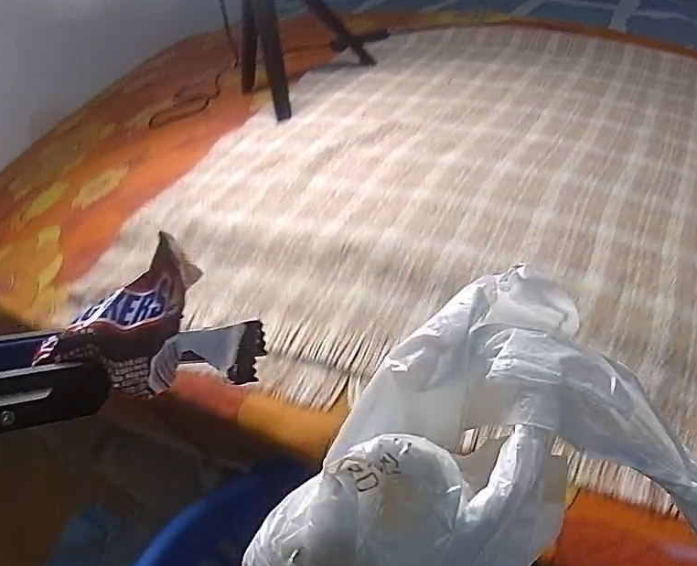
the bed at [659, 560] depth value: 6.9 inches
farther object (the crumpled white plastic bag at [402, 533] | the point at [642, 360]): The point at [642, 360]
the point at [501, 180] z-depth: 14.3 inches
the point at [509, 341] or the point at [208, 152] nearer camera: The point at [509, 341]
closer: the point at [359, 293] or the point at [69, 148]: The point at [359, 293]
